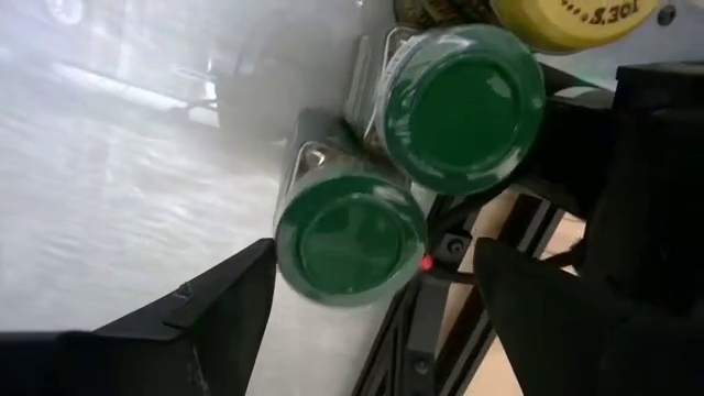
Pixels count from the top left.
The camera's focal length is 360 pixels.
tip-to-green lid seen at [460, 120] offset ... right by 1.8 centimeters; up by 4.2 centimeters; back by 0.1 centimeters
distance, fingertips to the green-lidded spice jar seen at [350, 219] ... 1.8 centimeters
